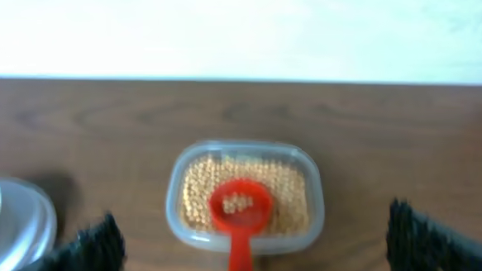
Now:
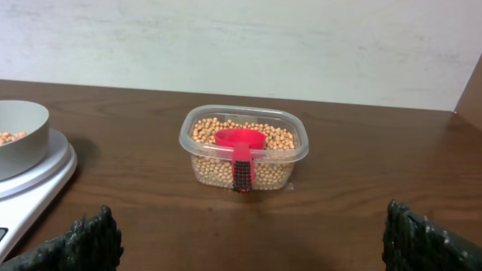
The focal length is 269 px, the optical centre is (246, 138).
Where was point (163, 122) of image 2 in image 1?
[151, 136]
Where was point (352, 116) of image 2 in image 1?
[378, 106]
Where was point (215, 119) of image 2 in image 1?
[209, 160]
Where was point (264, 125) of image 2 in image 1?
[270, 166]
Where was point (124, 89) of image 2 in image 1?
[103, 78]
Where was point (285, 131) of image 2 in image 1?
[296, 174]
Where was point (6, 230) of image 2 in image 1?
out of view
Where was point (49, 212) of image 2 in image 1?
out of view
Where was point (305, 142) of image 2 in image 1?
[320, 214]
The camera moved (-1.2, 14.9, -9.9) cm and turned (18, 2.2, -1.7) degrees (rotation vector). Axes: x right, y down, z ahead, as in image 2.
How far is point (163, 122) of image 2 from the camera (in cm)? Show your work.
Match in image 1: (151, 136)
Lens distortion: small
Corrected for the turn = (151, 136) rotated by (-18, -2.2, 1.7) degrees = (133, 221)
Disparity in y = 221 - 122 = 99 px
Pixels from centre = 221 - 138 = 83 px
Depth = (focal length * move down - pixels from centre * move ahead) / disparity = (269 * 14.9 - 83 * (-9.9)) / 99 = (4008.1 - (-821.7)) / 99 = 4829.8 / 99 = 48.8 cm
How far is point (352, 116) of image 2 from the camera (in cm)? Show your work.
Match in image 1: (378, 106)
Lens distortion: small
Corrected for the turn = (378, 106) rotated by (-18, -2.2, 1.7) degrees = (367, 195)
Disparity in y = 195 - 116 = 79 px
Pixels from centre = 195 - 138 = 57 px
Depth = (focal length * move down - pixels from centre * move ahead) / disparity = (269 * 14.9 - 57 * (-9.9)) / 79 = (4008.1 - (-564.3)) / 79 = 4572.4 / 79 = 57.9 cm
